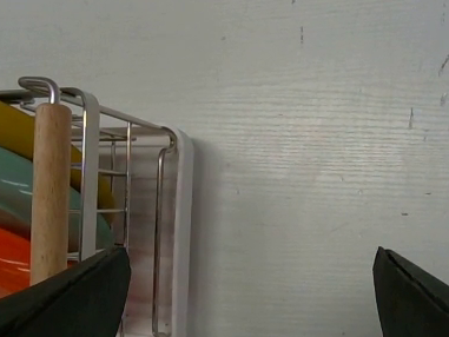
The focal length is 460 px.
To open up space between the gripper and the dish rack at (145, 158), which way should the gripper move sideways?
right

What depth direction, closer to the camera or farther from it, takes the dish rack at (145, 158) to the wooden handle at (53, 117)?
closer

answer left or right: which way must the wooden handle at (53, 117) move to be horizontally centred in the image?
right

